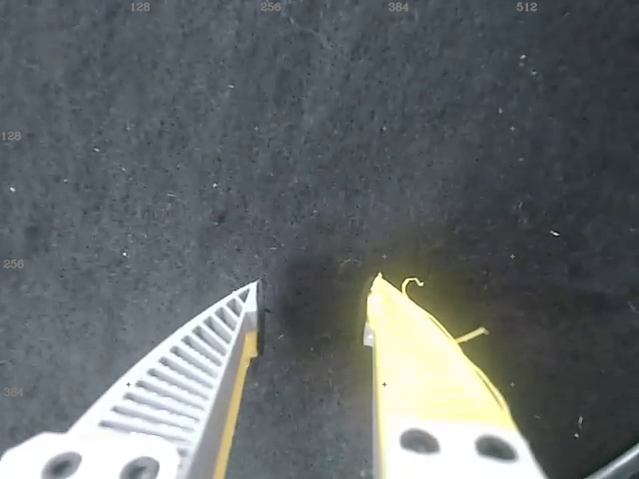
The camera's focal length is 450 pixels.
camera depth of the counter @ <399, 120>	122 mm.
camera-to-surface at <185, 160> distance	130 mm.
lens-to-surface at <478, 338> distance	126 mm.
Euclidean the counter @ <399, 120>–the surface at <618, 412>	100 mm.
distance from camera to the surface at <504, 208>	122 mm.
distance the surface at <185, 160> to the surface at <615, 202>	117 mm.
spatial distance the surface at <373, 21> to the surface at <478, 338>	90 mm.
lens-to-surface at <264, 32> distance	124 mm.
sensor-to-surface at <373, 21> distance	120 mm.
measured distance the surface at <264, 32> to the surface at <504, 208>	80 mm.
